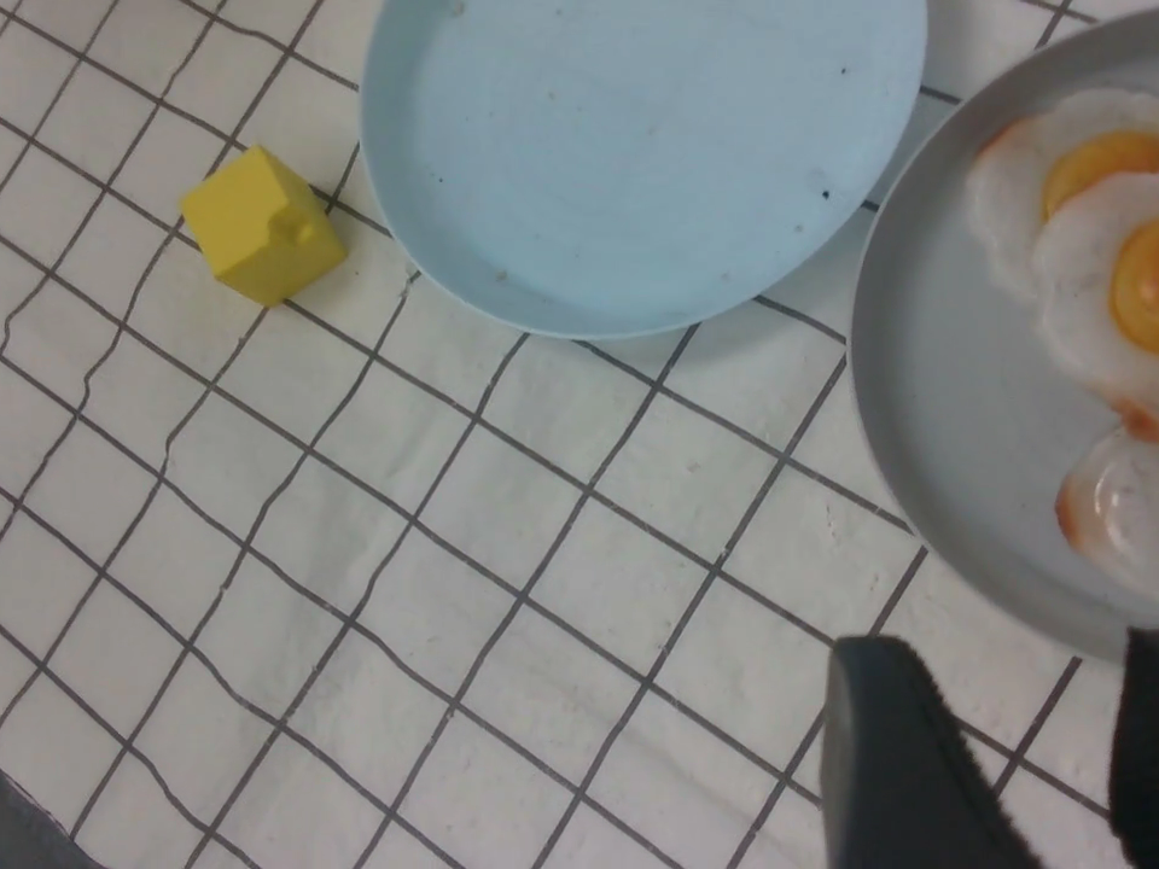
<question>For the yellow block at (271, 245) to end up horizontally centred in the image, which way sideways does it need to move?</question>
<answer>Right.</answer>
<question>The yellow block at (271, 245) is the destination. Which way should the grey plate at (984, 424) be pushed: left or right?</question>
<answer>Left.</answer>
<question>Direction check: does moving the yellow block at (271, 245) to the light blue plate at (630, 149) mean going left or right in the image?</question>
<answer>Right.</answer>
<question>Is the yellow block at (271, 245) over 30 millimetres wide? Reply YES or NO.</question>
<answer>YES.</answer>
